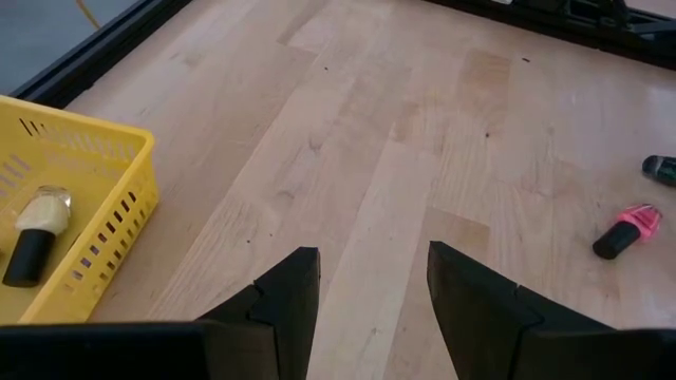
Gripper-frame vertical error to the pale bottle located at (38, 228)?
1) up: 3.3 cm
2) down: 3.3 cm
2
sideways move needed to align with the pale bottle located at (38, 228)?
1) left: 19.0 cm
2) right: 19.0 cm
1
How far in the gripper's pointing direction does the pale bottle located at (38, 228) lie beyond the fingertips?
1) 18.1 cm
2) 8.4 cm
2
